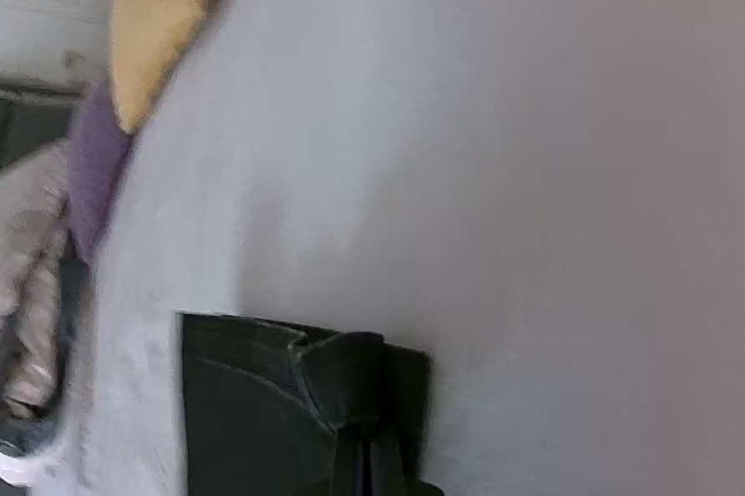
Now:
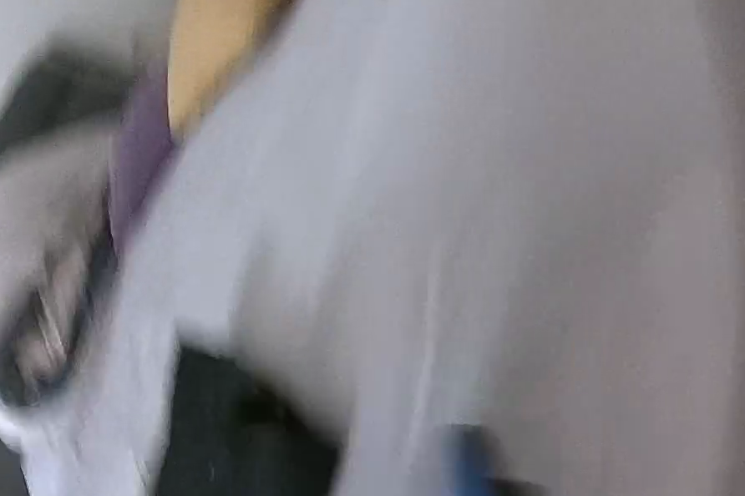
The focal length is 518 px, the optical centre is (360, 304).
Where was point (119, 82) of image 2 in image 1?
[59, 95]
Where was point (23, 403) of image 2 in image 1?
[20, 442]
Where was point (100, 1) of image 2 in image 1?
[26, 27]
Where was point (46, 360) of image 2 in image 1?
[34, 389]
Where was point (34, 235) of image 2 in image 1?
[0, 267]
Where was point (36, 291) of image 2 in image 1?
[11, 325]
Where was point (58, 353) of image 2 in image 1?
[46, 380]
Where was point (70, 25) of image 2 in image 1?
[0, 55]
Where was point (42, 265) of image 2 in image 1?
[13, 297]
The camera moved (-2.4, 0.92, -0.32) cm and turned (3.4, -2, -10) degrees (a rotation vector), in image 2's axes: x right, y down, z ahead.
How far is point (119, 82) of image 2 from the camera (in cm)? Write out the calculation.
Match in image 1: (59, 95)
Lens distortion: too large to triangulate
Depth: about 203.8 cm
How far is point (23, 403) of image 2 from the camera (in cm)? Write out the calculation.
Match in image 1: (20, 442)
Lens distortion: too large to triangulate
Depth: about 87.0 cm
